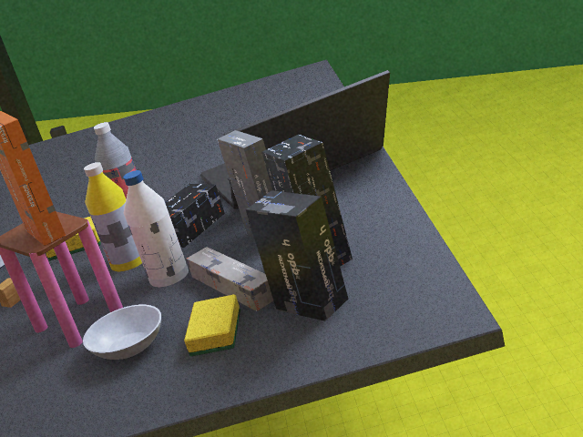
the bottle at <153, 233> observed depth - 5 feet
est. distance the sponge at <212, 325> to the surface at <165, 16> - 12 feet
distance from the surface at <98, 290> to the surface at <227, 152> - 1 foot
